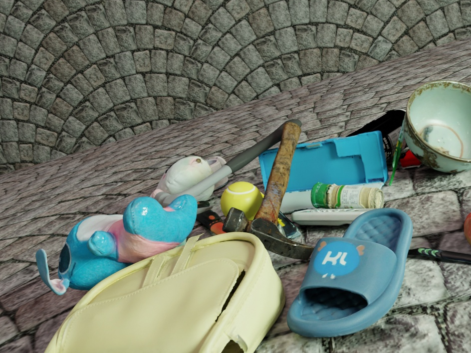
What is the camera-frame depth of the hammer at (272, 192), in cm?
71.4
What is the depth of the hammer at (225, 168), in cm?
82.6
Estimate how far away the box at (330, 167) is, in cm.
80.4
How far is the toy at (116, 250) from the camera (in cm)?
60.4
